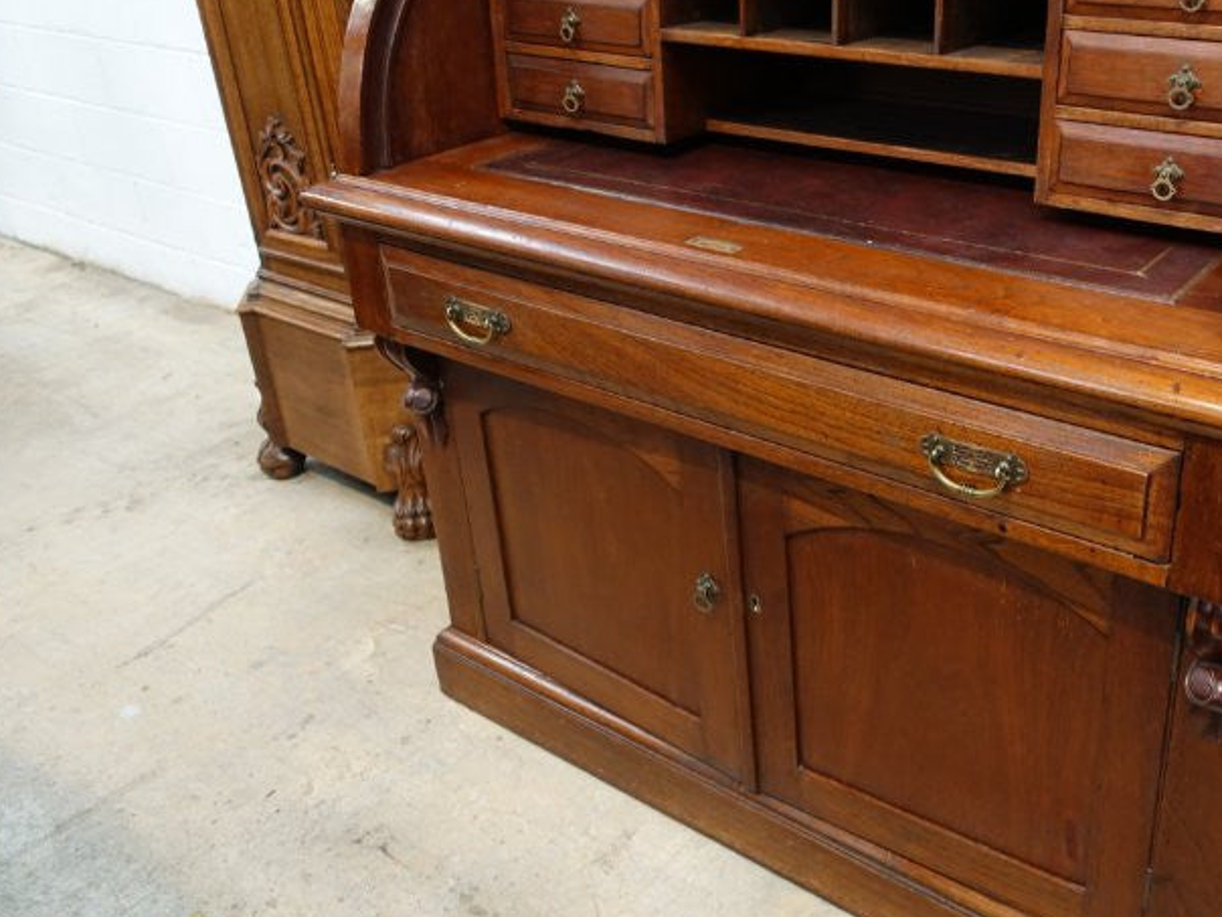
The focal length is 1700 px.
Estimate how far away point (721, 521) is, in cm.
209.0
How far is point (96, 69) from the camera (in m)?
4.189
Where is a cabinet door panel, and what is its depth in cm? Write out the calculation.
Pixel: (959, 697)
Edges: (741, 515), (1142, 851)
Size in the image = √((1142 − 741)² + (851 − 515)²) = 523 px
Real size ≈ 61.3 cm
Distance = focal length × real size / size in the image = 1700 × 61.3 / 523 = 199.3 cm
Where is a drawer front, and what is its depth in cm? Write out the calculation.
Pixel: (802, 403)
Edges: (389, 282), (1172, 513)
Size in the image = √((1172 − 389)² + (513 − 282)²) = 816 px
Real size ≈ 88.4 cm
Distance = focal length × real size / size in the image = 1700 × 88.4 / 816 = 184.2 cm
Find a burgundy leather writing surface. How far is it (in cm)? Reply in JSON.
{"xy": [895, 215], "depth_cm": 199.7}
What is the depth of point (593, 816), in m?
2.409
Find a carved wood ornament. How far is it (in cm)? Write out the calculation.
Pixel: (286, 181)
Edges: (272, 116), (298, 233)
Size in the image = √((298 − 272)² + (233 − 116)²) = 120 px
Real size ≈ 21.5 cm
Distance = focal length × real size / size in the image = 1700 × 21.5 / 120 = 304.6 cm
